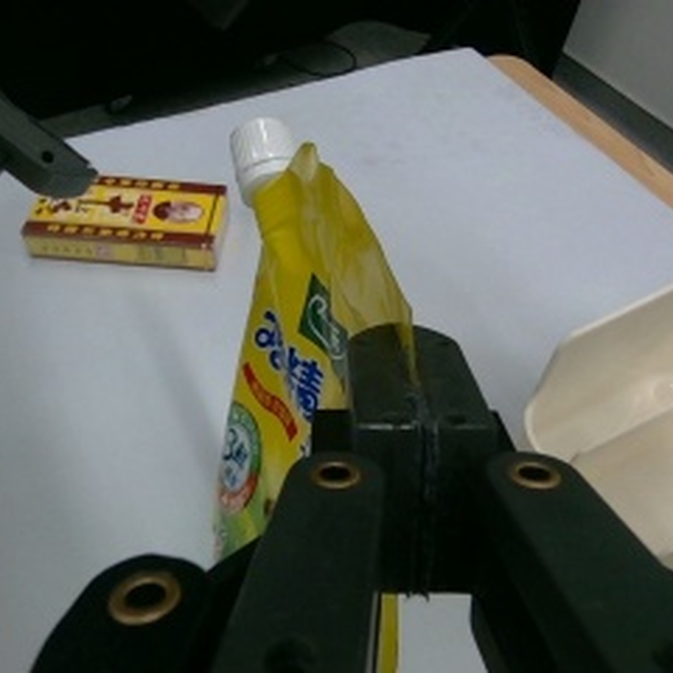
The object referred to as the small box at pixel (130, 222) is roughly 12.5 cm long.
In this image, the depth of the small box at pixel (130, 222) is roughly 38.7 cm.
